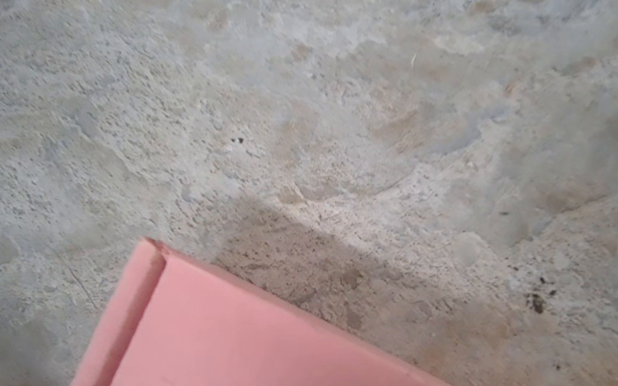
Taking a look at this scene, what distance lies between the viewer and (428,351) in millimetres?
133

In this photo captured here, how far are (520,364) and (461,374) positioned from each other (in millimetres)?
19

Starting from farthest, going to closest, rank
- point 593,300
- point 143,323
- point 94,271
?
1. point 94,271
2. point 593,300
3. point 143,323

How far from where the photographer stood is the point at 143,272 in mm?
110

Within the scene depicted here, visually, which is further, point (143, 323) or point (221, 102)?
point (221, 102)

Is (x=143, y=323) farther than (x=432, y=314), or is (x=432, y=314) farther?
(x=432, y=314)

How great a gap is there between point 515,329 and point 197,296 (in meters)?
0.100

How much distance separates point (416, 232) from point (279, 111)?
65mm

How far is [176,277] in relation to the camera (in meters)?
0.109

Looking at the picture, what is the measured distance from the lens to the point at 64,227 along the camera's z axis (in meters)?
0.163

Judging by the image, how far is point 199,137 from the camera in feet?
0.543

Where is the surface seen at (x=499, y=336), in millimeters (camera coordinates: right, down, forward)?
(62, 44, 131)

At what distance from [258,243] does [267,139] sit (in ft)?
0.116

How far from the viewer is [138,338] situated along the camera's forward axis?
4.20 inches

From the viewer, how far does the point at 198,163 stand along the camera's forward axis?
16.3cm

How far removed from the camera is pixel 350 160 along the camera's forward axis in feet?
0.508

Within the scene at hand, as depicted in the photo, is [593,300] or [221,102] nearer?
[593,300]

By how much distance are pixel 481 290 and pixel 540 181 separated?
4.1 cm

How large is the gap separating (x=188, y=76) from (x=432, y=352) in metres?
0.129

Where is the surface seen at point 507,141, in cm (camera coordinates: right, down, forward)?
(6.8, -1.5, 14.9)

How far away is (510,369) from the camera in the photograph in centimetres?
12.8

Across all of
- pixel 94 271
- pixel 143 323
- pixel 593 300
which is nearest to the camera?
pixel 143 323

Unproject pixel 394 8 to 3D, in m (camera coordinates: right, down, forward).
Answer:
(0.032, -0.061, 0.169)
